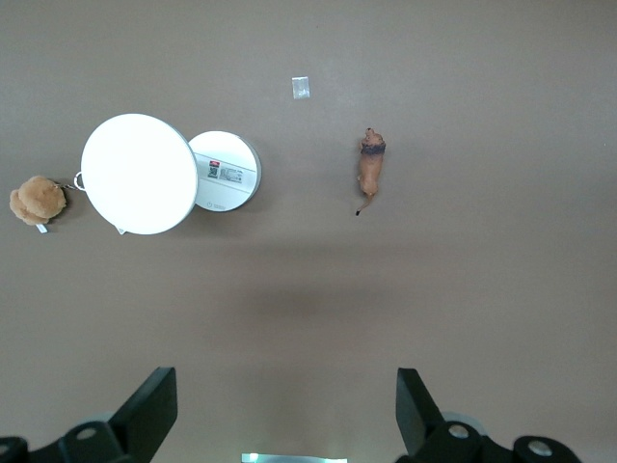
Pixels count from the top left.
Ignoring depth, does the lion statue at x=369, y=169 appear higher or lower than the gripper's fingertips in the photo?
higher

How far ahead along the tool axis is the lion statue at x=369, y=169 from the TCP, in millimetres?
376mm

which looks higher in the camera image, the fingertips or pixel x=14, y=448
the fingertips

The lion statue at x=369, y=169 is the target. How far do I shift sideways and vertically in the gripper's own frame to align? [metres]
right: 0.092m; up: 0.123m

